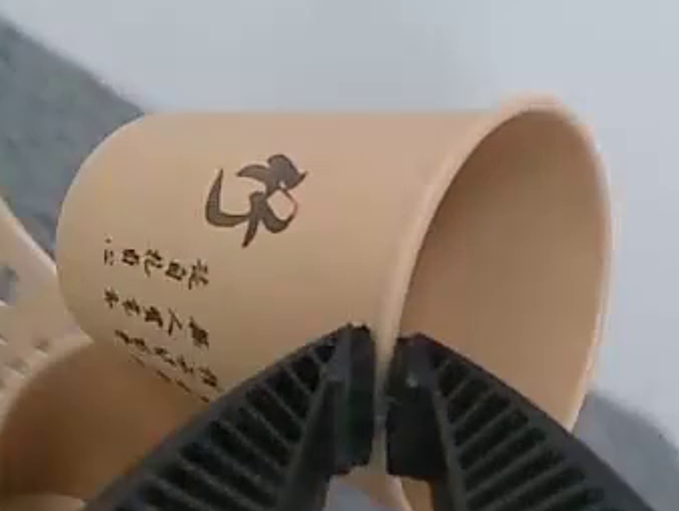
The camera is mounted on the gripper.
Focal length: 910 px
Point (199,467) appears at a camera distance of 102 millimeters.
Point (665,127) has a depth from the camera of 466 millimeters.
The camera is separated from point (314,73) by 488 millimeters.
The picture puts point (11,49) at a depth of 488 millimeters.
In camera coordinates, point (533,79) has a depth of 464 millimeters.
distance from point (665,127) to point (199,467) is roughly 419 millimeters
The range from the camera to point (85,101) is 498 millimeters.
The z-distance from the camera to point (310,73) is 488 millimeters.
